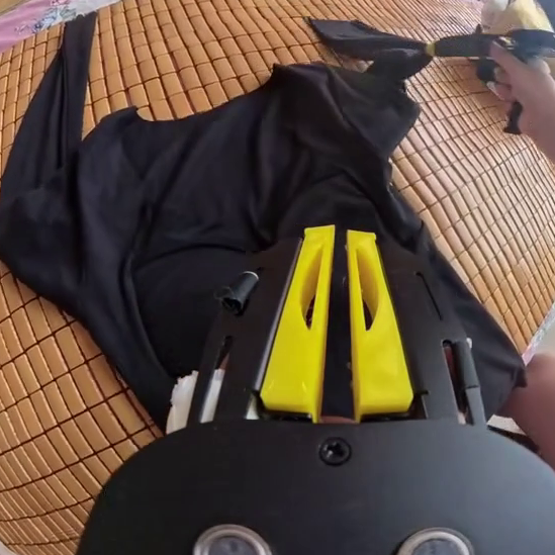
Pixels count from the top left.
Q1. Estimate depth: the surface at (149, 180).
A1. 9.8 inches

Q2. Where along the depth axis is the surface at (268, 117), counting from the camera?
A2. 10.9 inches

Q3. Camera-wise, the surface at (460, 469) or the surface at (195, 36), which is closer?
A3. the surface at (460, 469)

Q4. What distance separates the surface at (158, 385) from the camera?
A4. 8.8 inches

